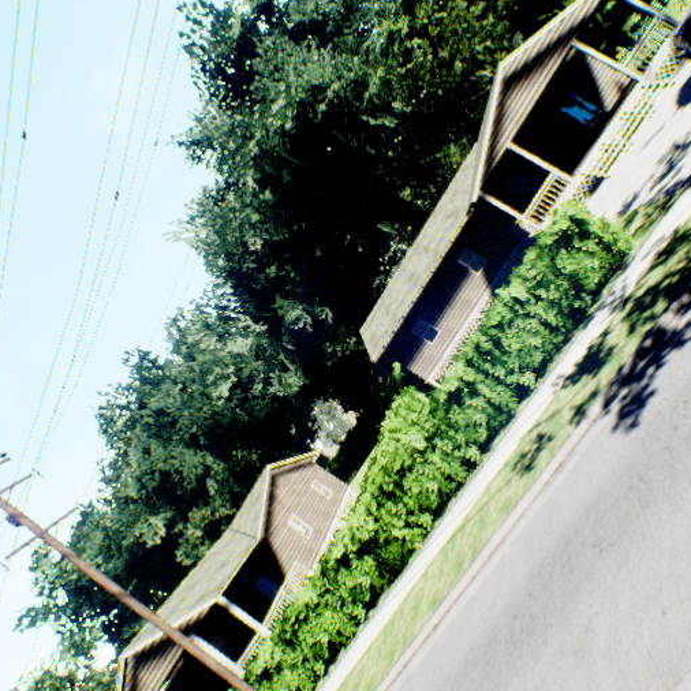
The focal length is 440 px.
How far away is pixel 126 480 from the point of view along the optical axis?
225 feet

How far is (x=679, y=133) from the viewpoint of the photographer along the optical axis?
12.9 m

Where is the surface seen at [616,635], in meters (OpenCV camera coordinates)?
(2.96, 3.15, 4.79)

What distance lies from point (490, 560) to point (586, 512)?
2660 millimetres

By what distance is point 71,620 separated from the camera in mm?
74055

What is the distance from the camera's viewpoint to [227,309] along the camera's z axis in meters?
47.2

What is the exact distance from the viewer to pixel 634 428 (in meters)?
6.62

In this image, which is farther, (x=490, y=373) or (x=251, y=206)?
(x=251, y=206)

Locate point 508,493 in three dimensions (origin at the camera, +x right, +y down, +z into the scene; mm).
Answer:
(3421, 3079, 9154)

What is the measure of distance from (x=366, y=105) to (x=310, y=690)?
37.6 meters

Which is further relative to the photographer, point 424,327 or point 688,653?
point 424,327

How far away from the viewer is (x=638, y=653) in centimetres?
443

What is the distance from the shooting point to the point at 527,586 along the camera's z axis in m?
6.86

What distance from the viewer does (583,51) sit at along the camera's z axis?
61.7 ft

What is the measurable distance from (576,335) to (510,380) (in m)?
2.03

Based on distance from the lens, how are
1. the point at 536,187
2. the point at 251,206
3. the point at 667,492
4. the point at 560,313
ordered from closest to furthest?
the point at 667,492
the point at 560,313
the point at 536,187
the point at 251,206

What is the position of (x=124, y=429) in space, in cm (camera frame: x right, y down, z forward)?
(-3277, 1237, 6660)

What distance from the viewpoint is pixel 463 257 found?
1391 inches

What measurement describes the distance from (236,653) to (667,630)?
28426 millimetres

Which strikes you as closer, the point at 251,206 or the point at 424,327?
the point at 424,327

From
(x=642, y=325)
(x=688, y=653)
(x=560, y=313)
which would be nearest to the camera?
(x=688, y=653)

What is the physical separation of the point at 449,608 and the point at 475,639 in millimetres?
1609

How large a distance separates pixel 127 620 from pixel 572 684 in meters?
86.0
